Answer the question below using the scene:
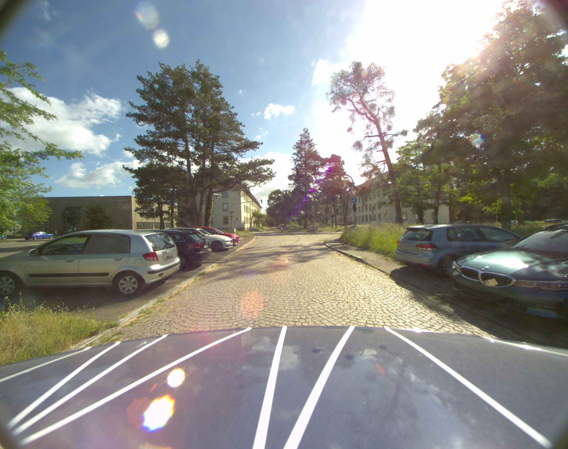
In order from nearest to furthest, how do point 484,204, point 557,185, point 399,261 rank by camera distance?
point 399,261 < point 484,204 < point 557,185

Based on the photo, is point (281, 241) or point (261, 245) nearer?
point (261, 245)

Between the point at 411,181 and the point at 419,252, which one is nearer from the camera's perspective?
the point at 419,252

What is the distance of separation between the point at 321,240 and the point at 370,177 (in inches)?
375

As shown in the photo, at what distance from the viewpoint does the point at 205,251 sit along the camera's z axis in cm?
778

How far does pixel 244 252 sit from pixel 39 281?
9072 mm

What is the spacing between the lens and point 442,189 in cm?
2812

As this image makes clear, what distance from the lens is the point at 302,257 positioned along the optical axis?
997cm

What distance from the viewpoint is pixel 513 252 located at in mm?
4242

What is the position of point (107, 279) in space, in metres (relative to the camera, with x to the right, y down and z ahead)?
(-3.88, 1.14, 4.34)

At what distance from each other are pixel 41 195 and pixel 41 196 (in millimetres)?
111

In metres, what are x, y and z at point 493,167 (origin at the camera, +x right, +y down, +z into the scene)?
(8.78, -2.49, 8.39)

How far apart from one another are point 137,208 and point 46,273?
51.1 meters

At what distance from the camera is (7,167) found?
5.49m

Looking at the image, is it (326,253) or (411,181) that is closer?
(326,253)

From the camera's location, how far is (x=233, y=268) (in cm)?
811

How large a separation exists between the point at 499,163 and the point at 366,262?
6757 millimetres

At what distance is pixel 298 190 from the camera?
151ft

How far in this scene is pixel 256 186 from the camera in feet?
79.5

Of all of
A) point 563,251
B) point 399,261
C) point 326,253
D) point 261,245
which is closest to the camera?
point 563,251

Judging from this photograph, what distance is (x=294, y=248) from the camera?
1355 cm

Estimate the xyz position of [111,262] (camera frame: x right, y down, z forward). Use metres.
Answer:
(-3.83, 0.78, 4.40)

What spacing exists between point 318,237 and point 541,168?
58.7 feet
